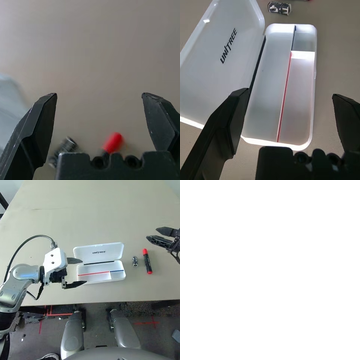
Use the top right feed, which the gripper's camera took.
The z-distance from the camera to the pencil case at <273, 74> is 227 mm.
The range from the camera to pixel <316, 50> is 237 mm.
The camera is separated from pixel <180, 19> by 357 mm.
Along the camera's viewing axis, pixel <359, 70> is 203 mm out.
